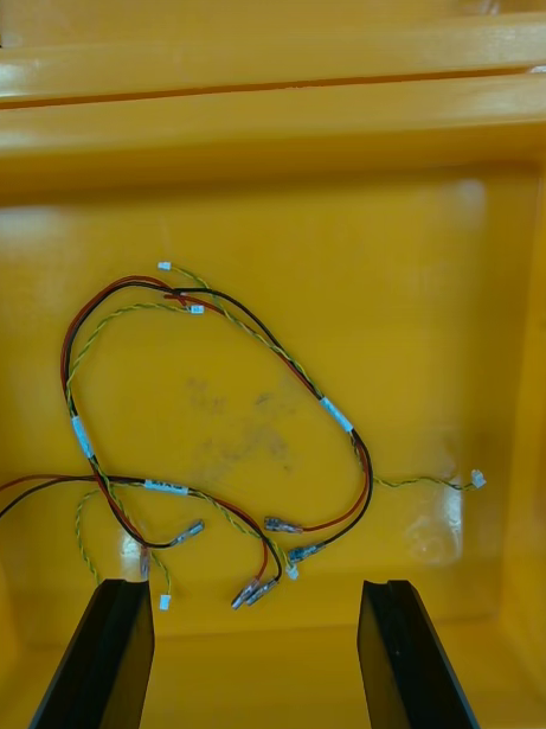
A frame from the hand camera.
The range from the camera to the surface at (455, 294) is 0.235 metres.
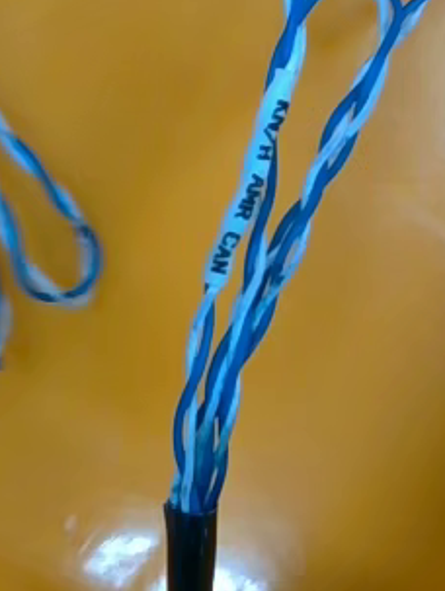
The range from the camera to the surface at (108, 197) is 0.105 metres.
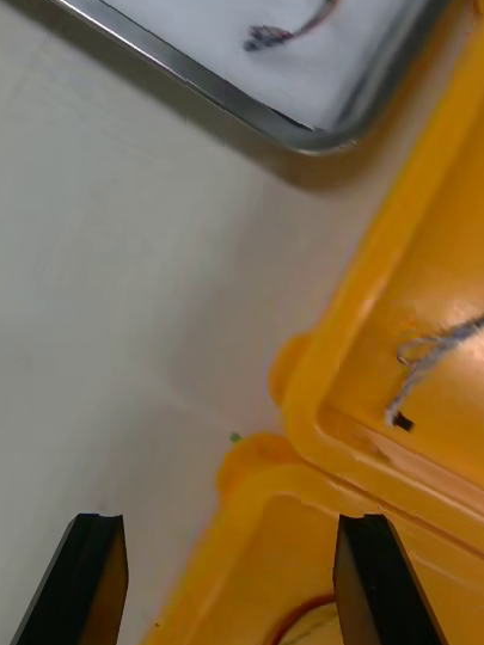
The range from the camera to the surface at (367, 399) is 0.271 metres.
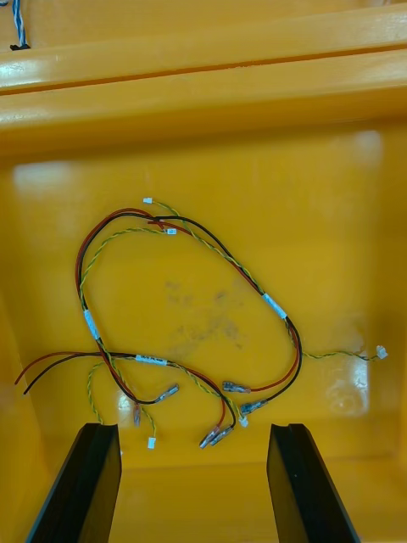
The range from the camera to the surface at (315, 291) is 0.239 metres.
